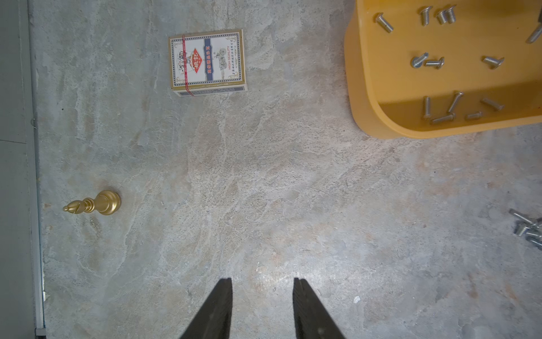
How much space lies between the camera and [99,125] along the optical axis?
242 mm

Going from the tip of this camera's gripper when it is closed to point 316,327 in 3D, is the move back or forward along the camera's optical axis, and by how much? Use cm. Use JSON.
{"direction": "back", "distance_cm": 3.4}

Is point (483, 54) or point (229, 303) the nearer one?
point (229, 303)

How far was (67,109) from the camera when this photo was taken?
244 mm

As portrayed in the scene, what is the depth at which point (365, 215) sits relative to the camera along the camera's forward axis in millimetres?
228

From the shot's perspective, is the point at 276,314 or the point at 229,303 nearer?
the point at 229,303

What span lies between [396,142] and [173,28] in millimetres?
302

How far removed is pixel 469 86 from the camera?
0.709 feet

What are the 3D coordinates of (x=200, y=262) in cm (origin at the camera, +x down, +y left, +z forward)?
(9.9, 8.0, 23.8)

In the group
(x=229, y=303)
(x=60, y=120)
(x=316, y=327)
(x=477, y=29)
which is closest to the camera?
(x=316, y=327)

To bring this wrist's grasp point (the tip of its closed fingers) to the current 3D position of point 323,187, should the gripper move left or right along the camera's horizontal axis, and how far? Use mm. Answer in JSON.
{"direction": "right", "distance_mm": 72}

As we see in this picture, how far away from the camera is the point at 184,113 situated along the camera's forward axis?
0.778 feet

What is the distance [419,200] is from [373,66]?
157mm

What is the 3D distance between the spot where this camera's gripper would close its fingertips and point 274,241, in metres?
0.14

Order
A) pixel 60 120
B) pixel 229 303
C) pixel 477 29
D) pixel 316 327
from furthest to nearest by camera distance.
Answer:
pixel 60 120 > pixel 477 29 > pixel 229 303 > pixel 316 327

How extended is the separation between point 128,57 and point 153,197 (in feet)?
0.56

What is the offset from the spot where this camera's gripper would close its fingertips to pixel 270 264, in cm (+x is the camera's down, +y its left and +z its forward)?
(5.0, -0.8, 13.9)

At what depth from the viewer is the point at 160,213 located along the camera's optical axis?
0.24m

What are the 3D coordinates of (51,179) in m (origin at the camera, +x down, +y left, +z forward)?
(0.002, 0.276, 0.246)

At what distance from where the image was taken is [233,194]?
0.23m

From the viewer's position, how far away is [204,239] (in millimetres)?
238

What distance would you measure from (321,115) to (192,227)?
8.05 inches

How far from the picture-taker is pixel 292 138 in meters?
0.23

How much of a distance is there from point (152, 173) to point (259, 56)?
0.628 feet

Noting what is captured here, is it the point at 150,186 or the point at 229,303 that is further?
the point at 150,186

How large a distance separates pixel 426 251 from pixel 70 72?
1.602 ft

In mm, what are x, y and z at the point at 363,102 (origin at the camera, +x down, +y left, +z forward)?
(-67, -94, 179)
